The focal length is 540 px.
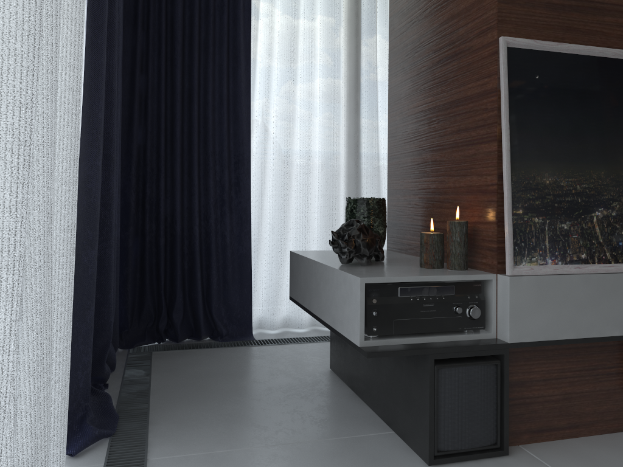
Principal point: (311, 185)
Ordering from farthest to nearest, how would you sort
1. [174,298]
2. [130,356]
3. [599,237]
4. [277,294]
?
[277,294]
[174,298]
[130,356]
[599,237]

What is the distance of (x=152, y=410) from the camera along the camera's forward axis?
181cm

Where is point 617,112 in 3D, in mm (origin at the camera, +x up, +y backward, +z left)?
(231, -1693, -963)

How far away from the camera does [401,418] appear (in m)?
1.61

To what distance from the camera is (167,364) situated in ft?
7.60

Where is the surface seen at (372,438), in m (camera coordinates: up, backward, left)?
(-0.76, -1.61, -0.18)

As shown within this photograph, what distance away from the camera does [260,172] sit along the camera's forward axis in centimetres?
292

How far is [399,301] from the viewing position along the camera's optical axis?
59.1 inches

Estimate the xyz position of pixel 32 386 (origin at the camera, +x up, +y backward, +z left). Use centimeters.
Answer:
(-36, -96, 50)

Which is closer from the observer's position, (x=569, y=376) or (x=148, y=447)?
(x=148, y=447)

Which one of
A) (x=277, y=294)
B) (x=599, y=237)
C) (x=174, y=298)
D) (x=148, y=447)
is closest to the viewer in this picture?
(x=148, y=447)

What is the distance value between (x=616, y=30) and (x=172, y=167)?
199 centimetres

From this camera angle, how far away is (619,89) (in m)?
1.70

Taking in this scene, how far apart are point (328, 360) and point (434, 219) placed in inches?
40.6

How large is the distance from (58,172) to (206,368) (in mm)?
1309

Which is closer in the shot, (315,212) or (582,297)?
(582,297)

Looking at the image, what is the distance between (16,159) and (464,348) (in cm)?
121

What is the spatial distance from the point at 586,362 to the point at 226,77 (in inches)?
79.8

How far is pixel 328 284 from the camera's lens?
5.67 ft

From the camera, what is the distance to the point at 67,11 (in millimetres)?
1260

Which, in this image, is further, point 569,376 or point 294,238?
point 294,238

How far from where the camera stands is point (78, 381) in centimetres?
158

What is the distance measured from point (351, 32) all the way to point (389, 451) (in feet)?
7.43
